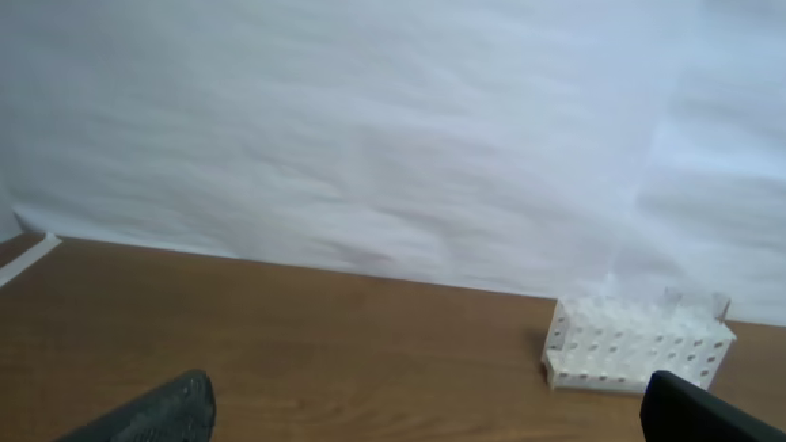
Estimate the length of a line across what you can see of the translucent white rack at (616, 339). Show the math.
Real span ≈ 18.8 cm
Opposite edges: (548, 340), (727, 350)
Apparent span = √((727 − 548)² + (350 − 340)²) = 179 px
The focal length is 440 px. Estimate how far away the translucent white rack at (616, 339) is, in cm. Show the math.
Depth = focal length × real span / apparent span = 440 × 18.8 / 179 = 46.2 cm
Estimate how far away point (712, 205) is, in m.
0.608
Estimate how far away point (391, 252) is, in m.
0.649
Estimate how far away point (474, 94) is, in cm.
55.9
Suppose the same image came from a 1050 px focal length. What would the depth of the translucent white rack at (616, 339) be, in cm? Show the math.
Depth = focal length × real span / apparent span = 1050 × 18.8 / 179 = 110.3 cm
